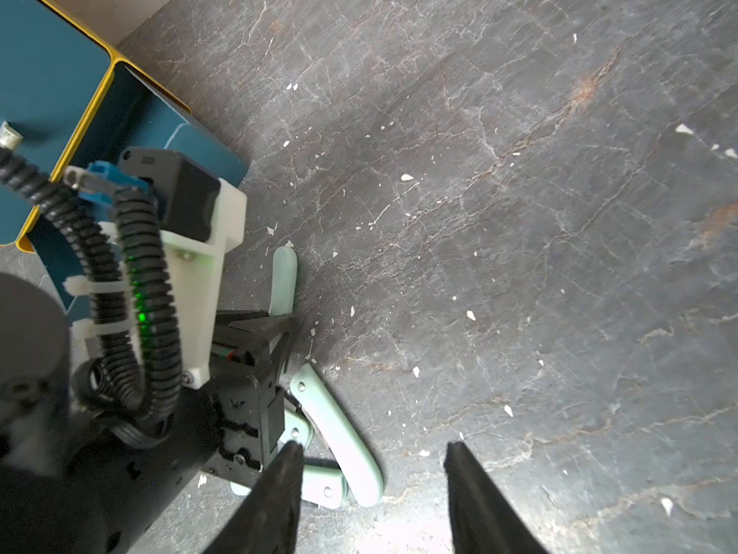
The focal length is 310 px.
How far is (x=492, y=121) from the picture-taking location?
21.4 cm

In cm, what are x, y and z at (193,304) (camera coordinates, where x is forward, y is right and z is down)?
(13.2, -7.3, 1.1)

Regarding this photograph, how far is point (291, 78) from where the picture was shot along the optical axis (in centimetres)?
29.3

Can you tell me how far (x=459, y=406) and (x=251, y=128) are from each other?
0.959 feet

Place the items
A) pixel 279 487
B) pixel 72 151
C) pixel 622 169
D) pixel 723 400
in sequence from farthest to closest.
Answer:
pixel 72 151 > pixel 622 169 > pixel 723 400 > pixel 279 487

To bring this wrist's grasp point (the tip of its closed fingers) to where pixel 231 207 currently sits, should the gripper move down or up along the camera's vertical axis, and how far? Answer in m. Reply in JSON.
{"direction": "up", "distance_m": 0.079}

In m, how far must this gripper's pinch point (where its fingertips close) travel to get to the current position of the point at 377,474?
0.129

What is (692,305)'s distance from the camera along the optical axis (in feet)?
0.519

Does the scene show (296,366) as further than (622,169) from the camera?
Yes

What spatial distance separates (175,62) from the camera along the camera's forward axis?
368 millimetres

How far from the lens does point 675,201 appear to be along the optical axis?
168 mm

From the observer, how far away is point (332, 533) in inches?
8.39

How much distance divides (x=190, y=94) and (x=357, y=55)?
0.204 meters

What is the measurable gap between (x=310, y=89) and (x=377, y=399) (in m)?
0.252

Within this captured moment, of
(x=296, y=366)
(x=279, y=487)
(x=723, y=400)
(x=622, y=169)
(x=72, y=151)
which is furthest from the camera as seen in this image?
(x=72, y=151)

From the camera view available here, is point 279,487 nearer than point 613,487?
Yes

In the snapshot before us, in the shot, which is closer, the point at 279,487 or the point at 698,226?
the point at 279,487

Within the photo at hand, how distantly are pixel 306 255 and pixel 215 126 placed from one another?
0.179 meters

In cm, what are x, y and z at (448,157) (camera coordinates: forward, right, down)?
(22.2, 5.7, -8.0)

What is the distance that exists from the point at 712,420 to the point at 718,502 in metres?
0.035

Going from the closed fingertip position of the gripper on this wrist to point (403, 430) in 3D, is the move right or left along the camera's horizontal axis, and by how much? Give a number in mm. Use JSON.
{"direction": "right", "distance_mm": 20}

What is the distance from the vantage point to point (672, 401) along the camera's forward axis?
0.156 m

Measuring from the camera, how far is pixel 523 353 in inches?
7.30

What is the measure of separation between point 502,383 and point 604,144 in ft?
0.491

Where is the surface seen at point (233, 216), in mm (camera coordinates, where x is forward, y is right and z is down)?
(138, -59, -25)

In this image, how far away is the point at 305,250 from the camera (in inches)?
10.16

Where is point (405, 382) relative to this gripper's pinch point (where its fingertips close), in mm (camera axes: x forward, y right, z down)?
(115, 21, 16)
